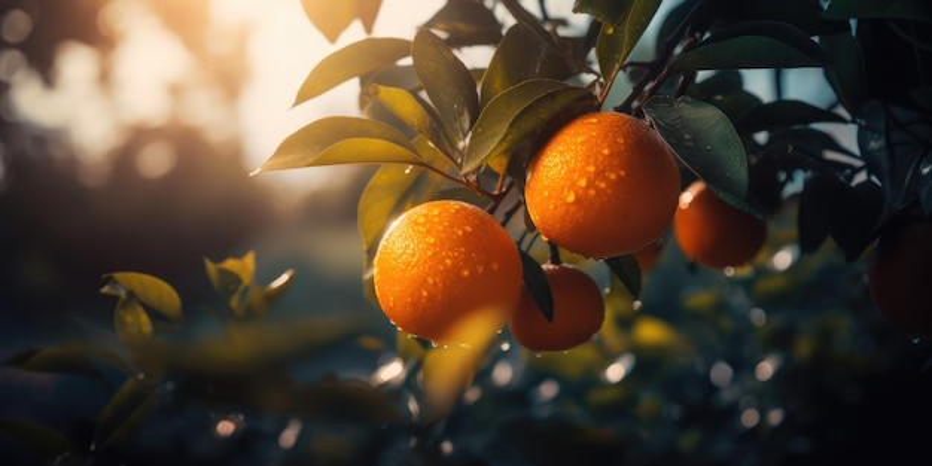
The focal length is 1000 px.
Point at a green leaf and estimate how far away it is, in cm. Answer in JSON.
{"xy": [341, 145], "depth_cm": 48.7}
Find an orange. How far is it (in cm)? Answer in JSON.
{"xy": [603, 185], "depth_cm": 46.5}
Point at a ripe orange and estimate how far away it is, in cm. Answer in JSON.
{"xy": [445, 270], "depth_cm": 48.0}
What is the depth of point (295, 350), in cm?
33.8
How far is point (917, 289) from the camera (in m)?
0.567
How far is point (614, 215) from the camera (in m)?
0.463
